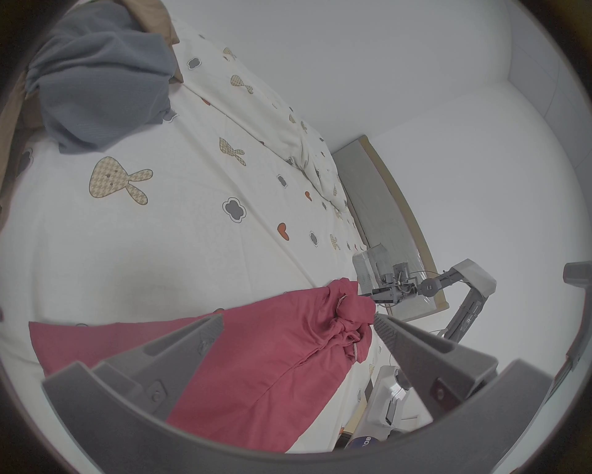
1. Tell me whether the point at column 333, row 155 is closer to the camera than the point at column 359, row 223.
No
2. Tell me whether the point at column 238, row 256 is closer to the camera than the point at column 388, row 119.
Yes
3. Tell me whether the point at column 391, row 211 is closer to the camera than the point at column 203, row 344.
No
4. Please report the distance between the lens and the point at column 264, row 316. [millimetres]
219 millimeters
